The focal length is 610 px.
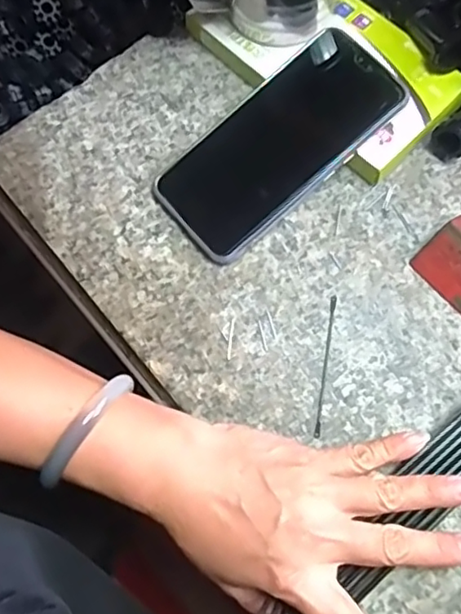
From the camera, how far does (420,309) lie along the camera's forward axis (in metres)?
0.364

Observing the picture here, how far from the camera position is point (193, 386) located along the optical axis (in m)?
0.357

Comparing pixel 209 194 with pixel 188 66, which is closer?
pixel 209 194

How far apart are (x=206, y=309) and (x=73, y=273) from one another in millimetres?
88

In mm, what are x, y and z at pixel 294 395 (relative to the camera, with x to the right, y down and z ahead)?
(37, 51, 353)

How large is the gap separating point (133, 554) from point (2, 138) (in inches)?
12.76

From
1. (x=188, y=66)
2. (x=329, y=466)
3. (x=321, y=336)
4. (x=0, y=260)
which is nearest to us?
(x=329, y=466)

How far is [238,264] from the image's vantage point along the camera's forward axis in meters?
0.377

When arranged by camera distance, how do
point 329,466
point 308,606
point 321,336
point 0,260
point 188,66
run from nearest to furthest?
1. point 308,606
2. point 329,466
3. point 321,336
4. point 188,66
5. point 0,260

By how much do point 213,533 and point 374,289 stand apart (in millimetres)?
170

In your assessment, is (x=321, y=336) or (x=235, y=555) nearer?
(x=235, y=555)

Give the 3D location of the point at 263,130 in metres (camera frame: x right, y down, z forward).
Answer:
(0.021, -0.112, 0.381)

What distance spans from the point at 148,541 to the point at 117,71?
35.5 cm

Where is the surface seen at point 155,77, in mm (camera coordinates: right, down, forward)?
(-53, -161, 423)

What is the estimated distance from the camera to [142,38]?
0.432 metres

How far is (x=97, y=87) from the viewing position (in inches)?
16.61

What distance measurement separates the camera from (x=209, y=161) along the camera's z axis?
15.03 inches

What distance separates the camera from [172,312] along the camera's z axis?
37.2cm

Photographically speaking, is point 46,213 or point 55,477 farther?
point 46,213

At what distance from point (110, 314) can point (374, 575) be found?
8.17 inches

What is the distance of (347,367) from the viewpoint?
0.357 meters

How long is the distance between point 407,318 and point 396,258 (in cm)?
3.9

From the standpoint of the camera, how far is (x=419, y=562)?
0.994 feet
